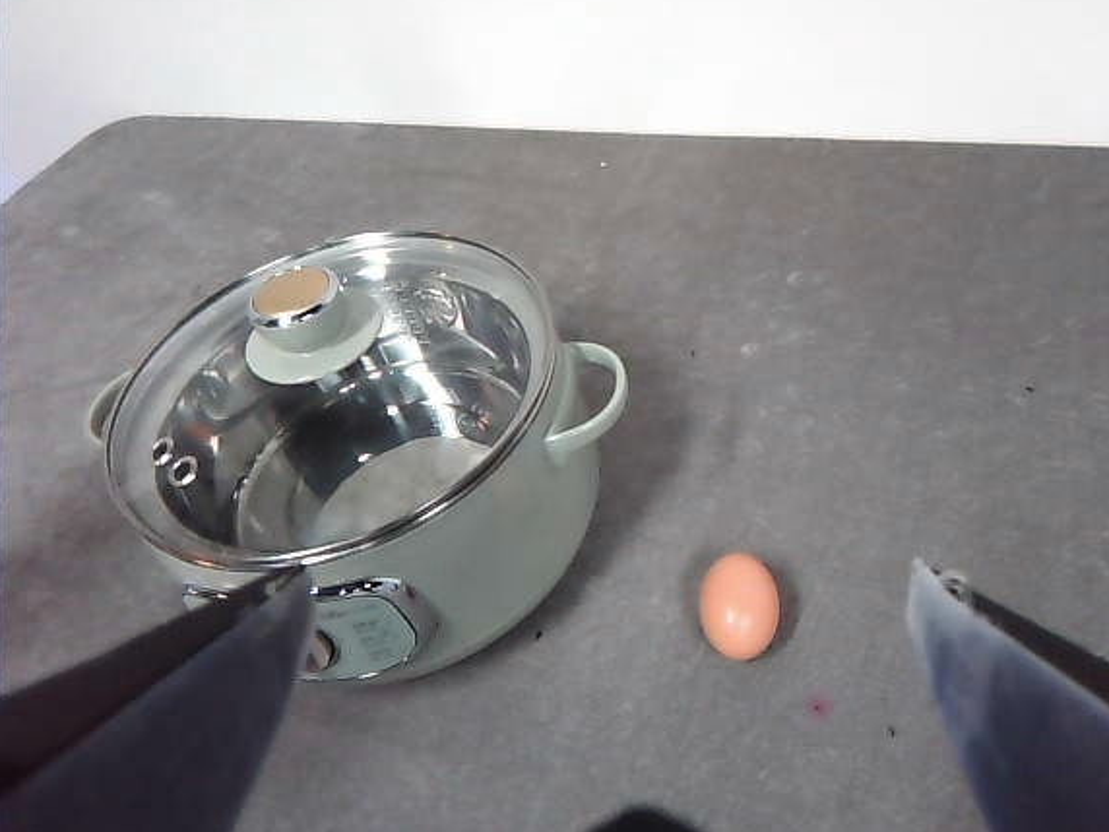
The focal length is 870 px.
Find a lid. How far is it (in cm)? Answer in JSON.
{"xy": [348, 386], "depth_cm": 52.8}
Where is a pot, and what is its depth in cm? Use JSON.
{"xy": [365, 419], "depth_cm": 54.6}
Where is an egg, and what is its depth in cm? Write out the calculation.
Position in the image: (739, 596)
Opposite edges: (738, 553), (738, 658)
Size in pixels = 658 - 553 = 105 px
Real size: about 5.4 cm
Depth = focal length * real size / size in pixels = 870 * 5.4 / 105 = 44.7 cm
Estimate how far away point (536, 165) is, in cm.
81.0
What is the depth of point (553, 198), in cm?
77.1
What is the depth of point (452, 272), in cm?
50.2
